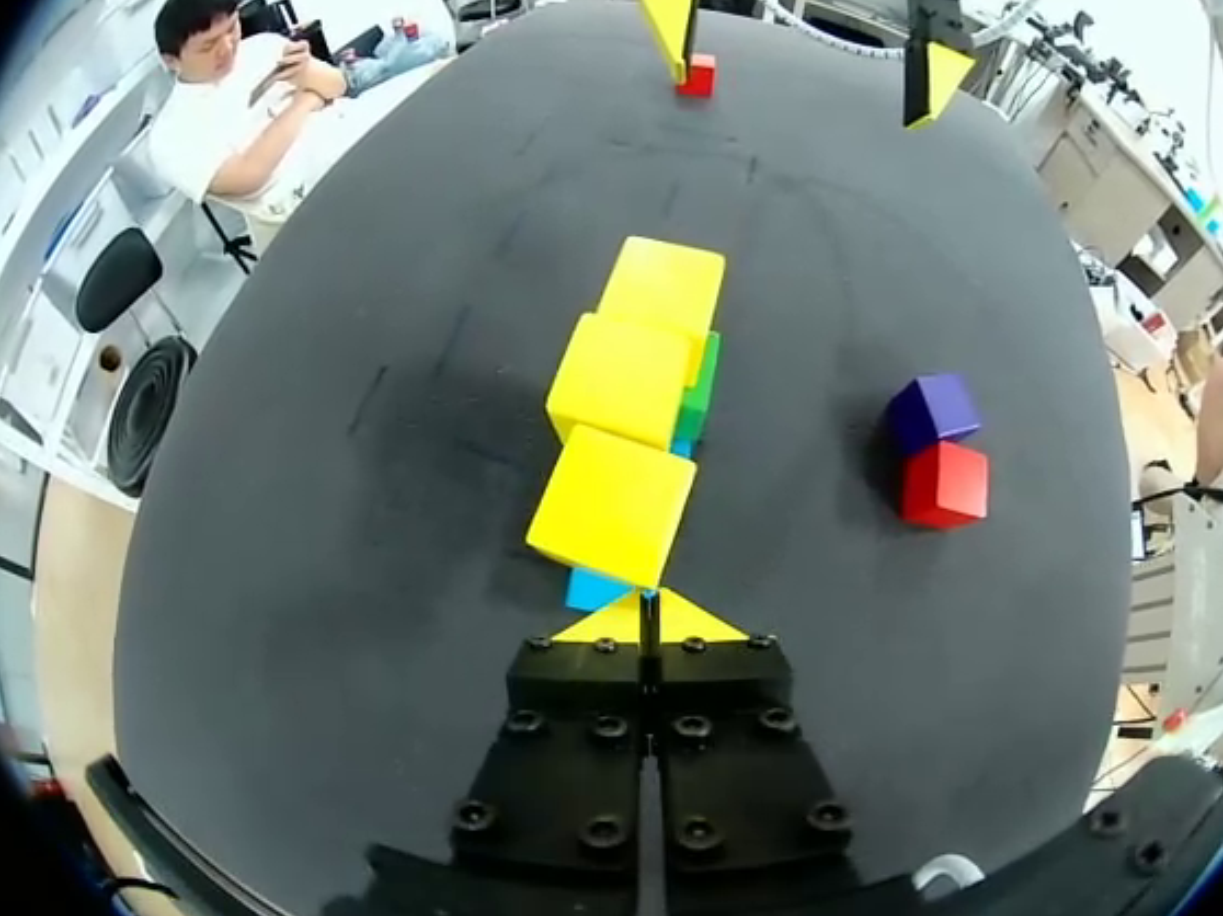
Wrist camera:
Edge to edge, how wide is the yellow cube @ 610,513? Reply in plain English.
Roughly 0.030 metres.
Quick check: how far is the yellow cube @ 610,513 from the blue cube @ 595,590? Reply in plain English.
Close to 0.061 metres.
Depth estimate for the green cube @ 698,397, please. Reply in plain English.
I'd say 0.145 metres.
